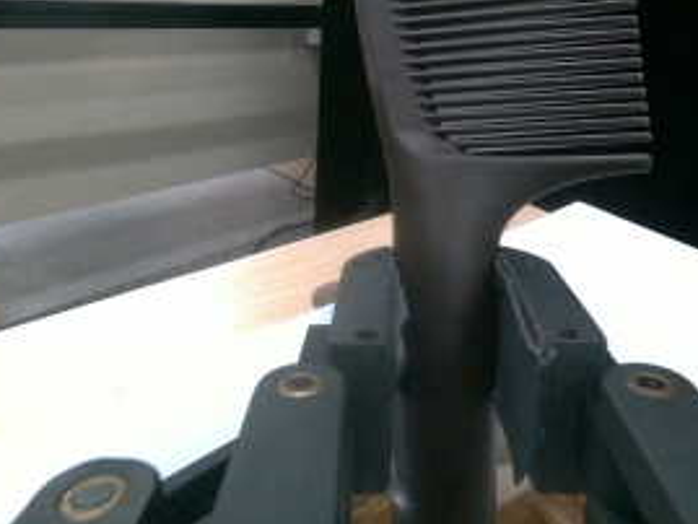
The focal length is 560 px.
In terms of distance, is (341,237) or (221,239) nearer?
(341,237)

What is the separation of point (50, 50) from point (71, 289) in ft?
1.912

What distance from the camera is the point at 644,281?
366 mm

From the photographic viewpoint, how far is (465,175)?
0.083 meters

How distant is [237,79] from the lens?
4.706ft

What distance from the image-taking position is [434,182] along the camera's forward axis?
0.084 m

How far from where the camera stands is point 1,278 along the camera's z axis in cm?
145.1

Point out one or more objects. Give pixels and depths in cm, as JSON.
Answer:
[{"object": "black comb", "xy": [463, 211], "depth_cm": 8.4}]

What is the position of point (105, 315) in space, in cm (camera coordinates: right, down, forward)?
(-13.8, 3.0, 32.9)

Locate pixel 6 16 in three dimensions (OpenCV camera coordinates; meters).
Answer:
(-0.445, -0.320, 0.758)

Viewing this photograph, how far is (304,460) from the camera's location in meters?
0.056

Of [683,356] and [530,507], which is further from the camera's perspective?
[683,356]

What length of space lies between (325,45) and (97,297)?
833mm

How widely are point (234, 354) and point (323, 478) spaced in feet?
0.740

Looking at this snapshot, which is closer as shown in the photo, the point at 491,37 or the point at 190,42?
the point at 491,37

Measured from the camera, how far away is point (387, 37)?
0.088m

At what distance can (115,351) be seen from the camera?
30.3cm
